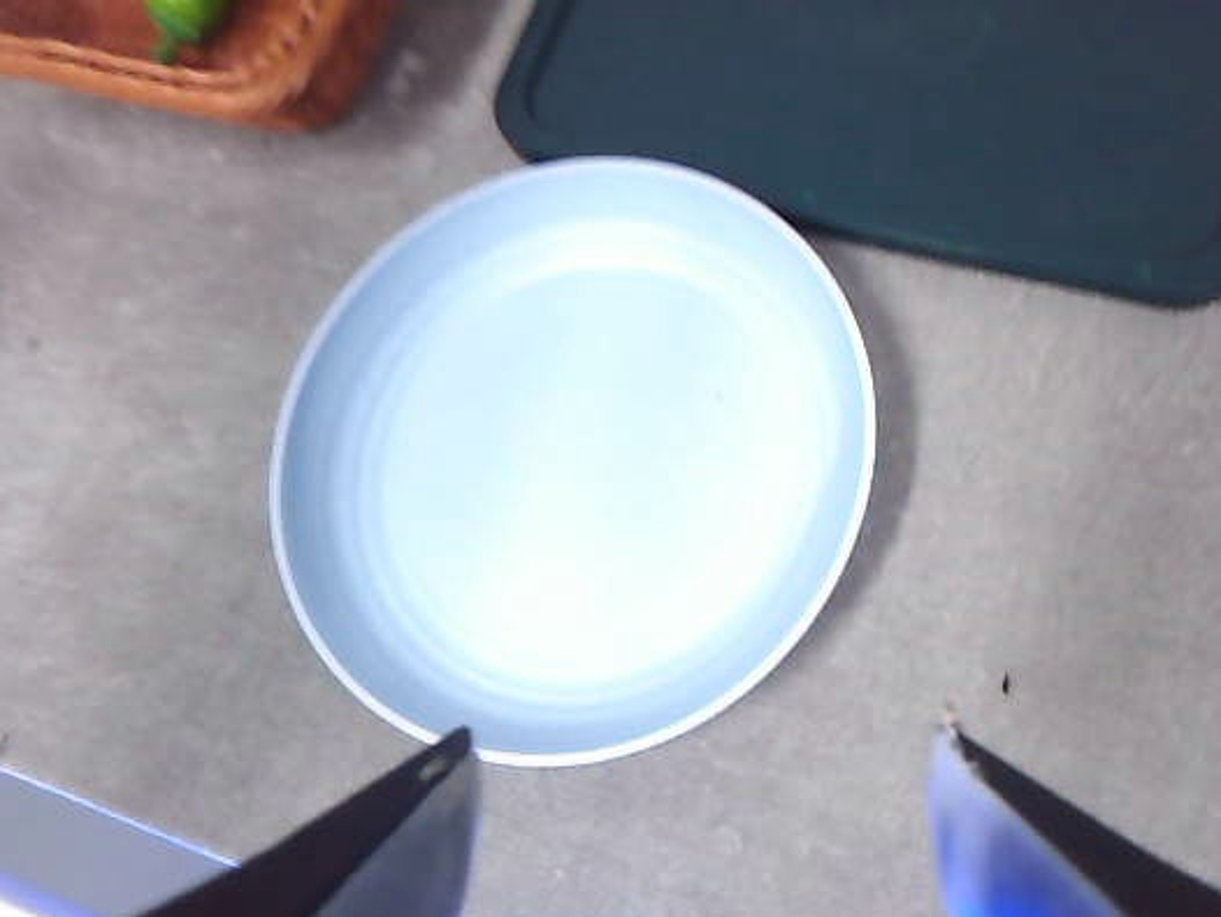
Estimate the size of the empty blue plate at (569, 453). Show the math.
Real size ≈ 20.4 cm
Edges: (397, 727), (750, 198)
Size in the image = sqrt((750 - 397)^2 + (727 - 198)^2) = 636 px
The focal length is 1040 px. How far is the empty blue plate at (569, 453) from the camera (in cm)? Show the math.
Depth = focal length * real size / size in the image = 1040 * 20.4 / 636 = 33.4 cm
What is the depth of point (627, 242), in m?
0.37
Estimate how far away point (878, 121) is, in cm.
35.8
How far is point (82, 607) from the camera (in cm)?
39.0
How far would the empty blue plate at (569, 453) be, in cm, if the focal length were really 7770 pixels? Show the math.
Depth = focal length * real size / size in the image = 7770 * 20.4 / 636 = 249.2 cm
